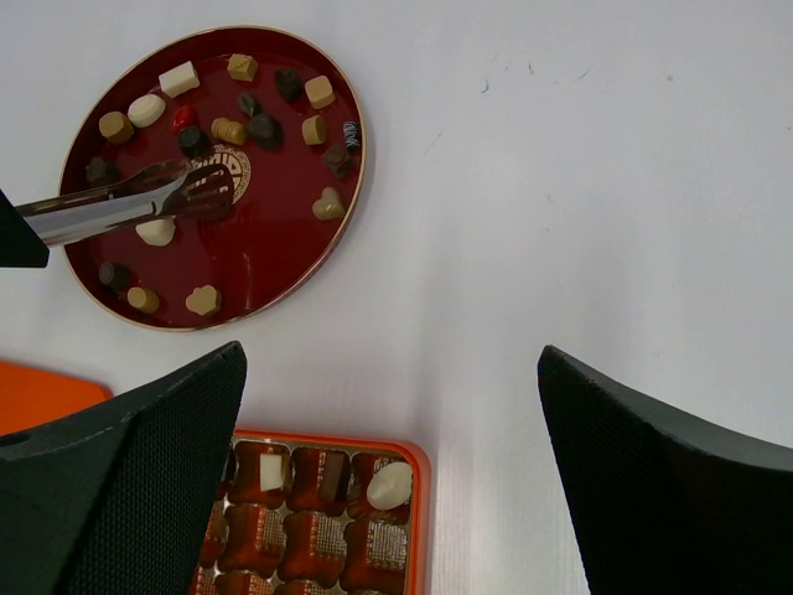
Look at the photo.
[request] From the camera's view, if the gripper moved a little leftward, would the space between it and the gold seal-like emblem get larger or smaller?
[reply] smaller
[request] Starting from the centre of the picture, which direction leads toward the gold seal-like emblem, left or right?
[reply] left
